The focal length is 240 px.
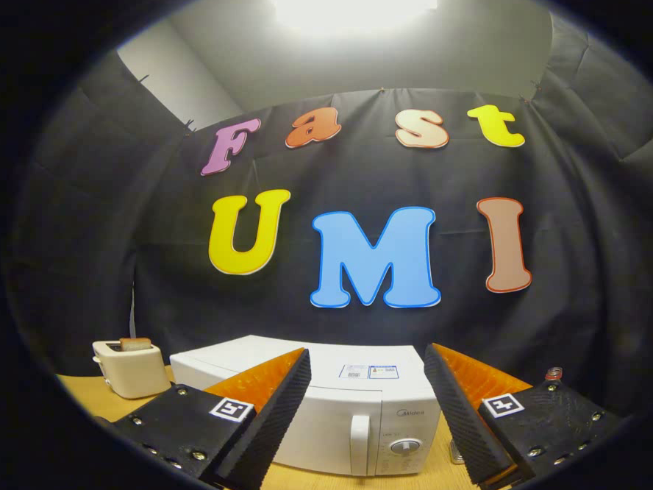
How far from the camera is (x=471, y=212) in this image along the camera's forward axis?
560 mm

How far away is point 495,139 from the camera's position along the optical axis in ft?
2.01

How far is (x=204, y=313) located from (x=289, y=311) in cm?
32.2

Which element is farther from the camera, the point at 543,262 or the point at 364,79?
the point at 364,79

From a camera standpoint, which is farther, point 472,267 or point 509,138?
point 509,138

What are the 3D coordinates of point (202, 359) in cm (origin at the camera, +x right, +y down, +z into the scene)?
(-22.1, 21.4, 32.5)

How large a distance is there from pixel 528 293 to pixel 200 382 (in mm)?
761

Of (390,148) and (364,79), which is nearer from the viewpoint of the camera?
(390,148)

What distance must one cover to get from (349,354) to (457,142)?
78.7 centimetres

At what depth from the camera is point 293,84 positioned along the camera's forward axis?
176.1 centimetres

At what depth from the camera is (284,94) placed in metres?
1.89

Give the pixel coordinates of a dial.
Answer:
(405, 446)

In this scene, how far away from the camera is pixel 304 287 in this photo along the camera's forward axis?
25.09 inches

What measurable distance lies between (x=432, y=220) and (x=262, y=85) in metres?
2.26

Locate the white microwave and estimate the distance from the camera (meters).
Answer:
(330,407), 0.232 meters

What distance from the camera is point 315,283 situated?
24.86 inches

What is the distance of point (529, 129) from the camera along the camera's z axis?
58.2cm

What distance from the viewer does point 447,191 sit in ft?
1.97

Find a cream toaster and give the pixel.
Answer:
(128, 370)

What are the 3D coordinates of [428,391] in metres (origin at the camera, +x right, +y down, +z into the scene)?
(0.117, 0.207, 0.223)
